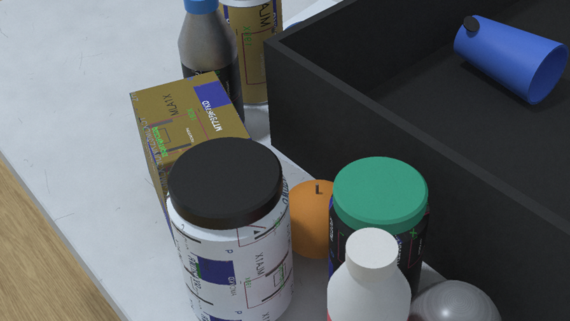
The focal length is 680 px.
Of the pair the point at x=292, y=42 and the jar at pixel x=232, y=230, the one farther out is the point at x=292, y=42.
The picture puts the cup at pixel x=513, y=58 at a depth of 26.1 inches.
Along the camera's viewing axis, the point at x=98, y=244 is 23.0 inches out.
